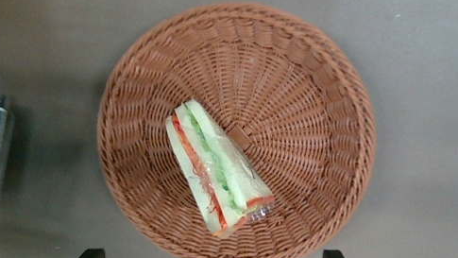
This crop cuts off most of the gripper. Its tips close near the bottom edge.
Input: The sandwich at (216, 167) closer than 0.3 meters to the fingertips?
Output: yes
